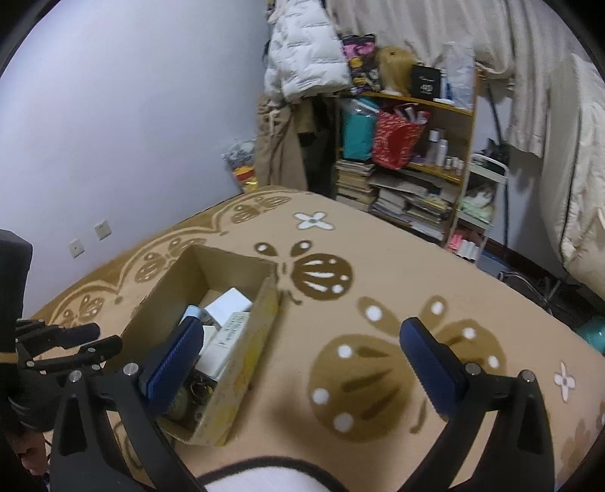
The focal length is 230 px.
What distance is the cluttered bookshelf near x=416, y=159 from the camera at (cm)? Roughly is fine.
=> That's 97 cm.
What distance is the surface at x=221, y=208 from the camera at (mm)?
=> It's roughly 671 mm from the lens.
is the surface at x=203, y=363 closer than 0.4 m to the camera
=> yes
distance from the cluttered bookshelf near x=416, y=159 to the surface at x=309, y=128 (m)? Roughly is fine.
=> The distance is about 0.59 m.
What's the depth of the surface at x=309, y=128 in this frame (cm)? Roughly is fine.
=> It's about 116 cm away.
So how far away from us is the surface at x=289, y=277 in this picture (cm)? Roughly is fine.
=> Looks like 42 cm.
